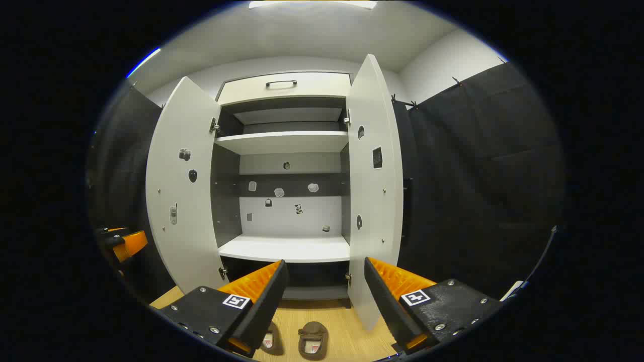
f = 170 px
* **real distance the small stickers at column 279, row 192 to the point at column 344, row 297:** 64.5 centimeters
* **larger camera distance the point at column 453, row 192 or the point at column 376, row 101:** the point at column 453, row 192
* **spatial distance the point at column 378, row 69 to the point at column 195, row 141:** 55.6 centimeters
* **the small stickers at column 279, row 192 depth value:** 82.3 centimeters
